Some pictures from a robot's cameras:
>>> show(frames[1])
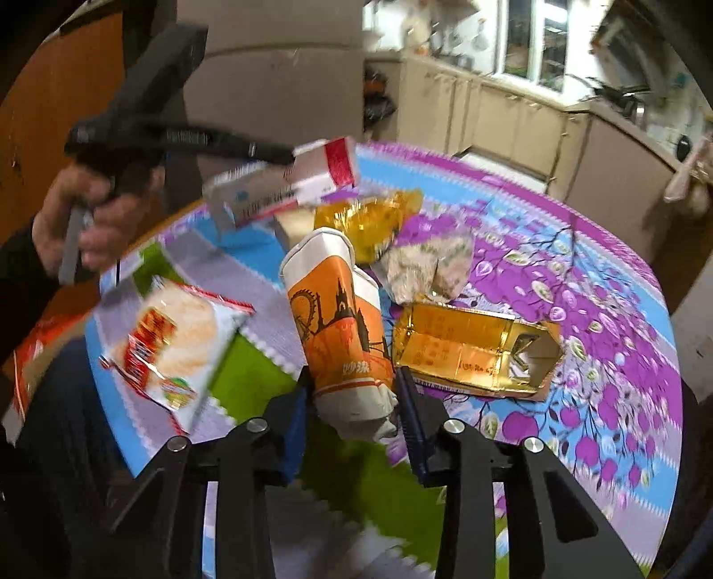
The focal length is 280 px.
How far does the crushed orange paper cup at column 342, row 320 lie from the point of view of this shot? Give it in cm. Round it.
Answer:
The distance from the camera to the crushed orange paper cup at column 342, row 320 is 10 centimeters.
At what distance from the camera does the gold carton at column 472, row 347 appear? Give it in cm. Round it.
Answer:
The gold carton at column 472, row 347 lies at roughly 15 centimeters from the camera.
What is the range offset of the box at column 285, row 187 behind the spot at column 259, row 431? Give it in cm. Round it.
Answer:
Measured from the camera, the box at column 285, row 187 sits behind the spot at column 259, row 431 by 14 centimeters.
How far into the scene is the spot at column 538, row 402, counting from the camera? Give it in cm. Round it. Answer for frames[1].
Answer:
The spot at column 538, row 402 lies at roughly 14 centimeters from the camera.
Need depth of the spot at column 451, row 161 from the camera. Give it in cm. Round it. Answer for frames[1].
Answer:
The spot at column 451, row 161 lies at roughly 42 centimeters from the camera.
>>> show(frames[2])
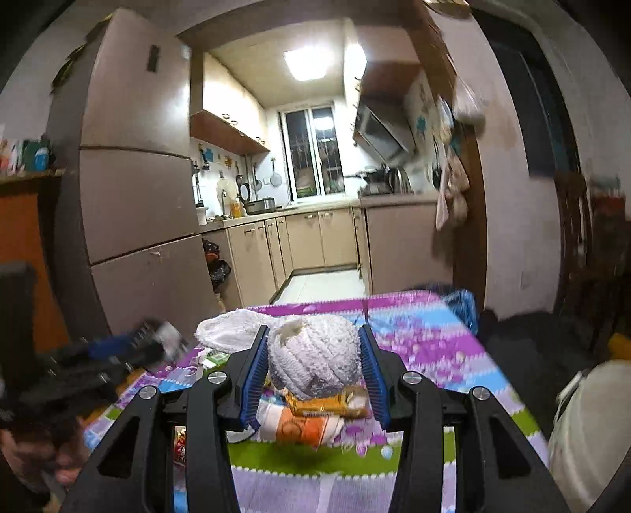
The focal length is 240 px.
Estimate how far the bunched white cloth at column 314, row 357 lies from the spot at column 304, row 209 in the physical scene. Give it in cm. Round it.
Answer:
The spot at column 304, row 209 and the bunched white cloth at column 314, row 357 are 277 centimeters apart.
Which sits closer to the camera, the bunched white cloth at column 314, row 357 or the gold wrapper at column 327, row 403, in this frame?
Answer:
Depth-wise, of the bunched white cloth at column 314, row 357 and the gold wrapper at column 327, row 403, the nearer is the bunched white cloth.
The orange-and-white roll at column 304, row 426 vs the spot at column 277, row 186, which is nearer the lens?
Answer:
Checking the orange-and-white roll at column 304, row 426 against the spot at column 277, row 186, the one with less depth is the orange-and-white roll at column 304, row 426.
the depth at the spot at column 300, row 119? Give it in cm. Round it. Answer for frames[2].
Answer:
Judging by eye, the spot at column 300, row 119 is 291 centimeters from the camera.
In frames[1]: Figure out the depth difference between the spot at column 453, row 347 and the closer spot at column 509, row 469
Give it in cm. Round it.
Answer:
With the spot at column 509, row 469 set to zero depth, the spot at column 453, row 347 sits at 9 centimeters.
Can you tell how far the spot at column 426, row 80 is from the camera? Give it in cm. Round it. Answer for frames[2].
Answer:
Along the camera's viewing axis, the spot at column 426, row 80 is 104 centimeters out.
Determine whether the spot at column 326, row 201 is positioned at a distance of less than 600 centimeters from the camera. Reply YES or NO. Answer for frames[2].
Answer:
YES
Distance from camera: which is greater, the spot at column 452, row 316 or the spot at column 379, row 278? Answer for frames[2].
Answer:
Ranking the spot at column 452, row 316 and the spot at column 379, row 278 by depth, the farther comes out as the spot at column 379, row 278.
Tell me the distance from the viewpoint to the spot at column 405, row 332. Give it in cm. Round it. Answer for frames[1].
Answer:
The scene depth at the spot at column 405, row 332 is 17 centimeters.
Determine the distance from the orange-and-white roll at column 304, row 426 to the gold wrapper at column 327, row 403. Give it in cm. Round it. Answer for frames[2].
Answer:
Straight-line distance, the orange-and-white roll at column 304, row 426 to the gold wrapper at column 327, row 403: 4 centimeters.
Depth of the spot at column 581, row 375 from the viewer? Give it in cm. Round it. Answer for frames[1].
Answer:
Relative to the camera, the spot at column 581, row 375 sits at a depth of 15 centimeters.
